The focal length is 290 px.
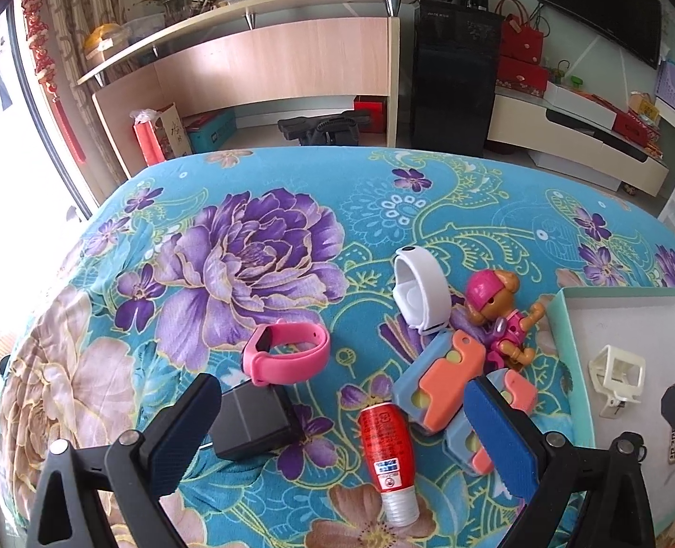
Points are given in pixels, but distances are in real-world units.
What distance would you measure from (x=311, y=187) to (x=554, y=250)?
0.900 feet

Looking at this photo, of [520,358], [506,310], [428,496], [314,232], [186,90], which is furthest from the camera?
[186,90]

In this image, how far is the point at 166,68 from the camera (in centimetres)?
106.3

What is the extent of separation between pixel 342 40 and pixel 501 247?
124.0 centimetres

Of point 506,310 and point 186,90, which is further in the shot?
point 186,90

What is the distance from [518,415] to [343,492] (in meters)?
0.117

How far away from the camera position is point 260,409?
14.6cm

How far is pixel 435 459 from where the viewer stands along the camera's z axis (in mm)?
146

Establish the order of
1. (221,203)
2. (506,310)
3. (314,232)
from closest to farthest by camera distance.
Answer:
(506,310) → (314,232) → (221,203)

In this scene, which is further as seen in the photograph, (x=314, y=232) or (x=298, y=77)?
(x=298, y=77)

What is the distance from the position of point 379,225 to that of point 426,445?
19.4cm

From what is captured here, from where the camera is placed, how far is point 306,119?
1152mm

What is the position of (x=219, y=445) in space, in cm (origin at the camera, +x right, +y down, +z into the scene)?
(-6.8, 9.7, 13.6)

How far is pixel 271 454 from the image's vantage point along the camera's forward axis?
0.152 meters

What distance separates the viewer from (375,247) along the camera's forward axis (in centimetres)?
25.5

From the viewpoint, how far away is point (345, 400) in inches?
6.87

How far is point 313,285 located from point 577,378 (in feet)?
0.712

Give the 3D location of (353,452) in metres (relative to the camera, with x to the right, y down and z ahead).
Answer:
(0.010, 0.107, 0.153)

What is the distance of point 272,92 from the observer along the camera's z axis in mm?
1213

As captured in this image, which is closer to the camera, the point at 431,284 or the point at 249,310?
the point at 431,284

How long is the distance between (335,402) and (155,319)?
17.4 cm

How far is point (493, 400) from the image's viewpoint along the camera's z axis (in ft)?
0.273

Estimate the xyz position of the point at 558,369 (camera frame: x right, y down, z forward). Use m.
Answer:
(0.173, 0.072, 0.170)
